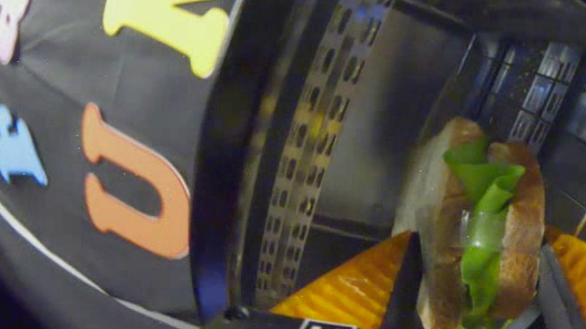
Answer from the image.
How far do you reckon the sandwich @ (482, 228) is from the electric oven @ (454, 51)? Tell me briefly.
Looks like 13.6in.
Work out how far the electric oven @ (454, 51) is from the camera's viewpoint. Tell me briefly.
About 14.6in from the camera.
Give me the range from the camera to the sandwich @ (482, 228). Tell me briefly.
The depth is 4.2in.
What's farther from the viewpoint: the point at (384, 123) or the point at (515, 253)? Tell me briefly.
It would be the point at (384, 123).
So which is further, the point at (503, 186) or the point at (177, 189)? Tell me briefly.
I think the point at (177, 189).
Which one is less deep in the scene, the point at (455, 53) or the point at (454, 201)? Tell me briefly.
That's the point at (454, 201).
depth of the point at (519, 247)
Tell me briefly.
Roughly 3.9in from the viewpoint.
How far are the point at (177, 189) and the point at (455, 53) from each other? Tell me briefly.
Close to 23.4in.
